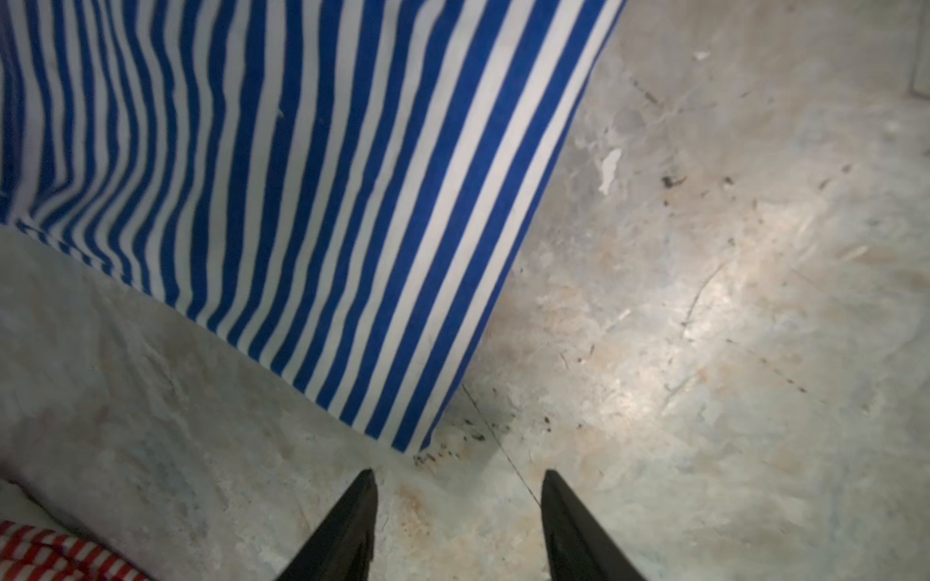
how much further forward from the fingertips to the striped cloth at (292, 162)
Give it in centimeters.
5.5
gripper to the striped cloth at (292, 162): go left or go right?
left
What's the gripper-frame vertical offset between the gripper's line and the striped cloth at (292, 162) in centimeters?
7.6 up
